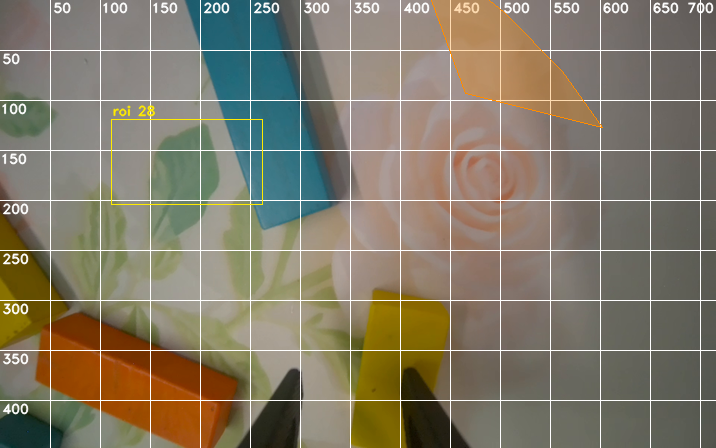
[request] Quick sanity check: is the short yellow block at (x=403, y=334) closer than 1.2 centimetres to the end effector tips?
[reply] nope
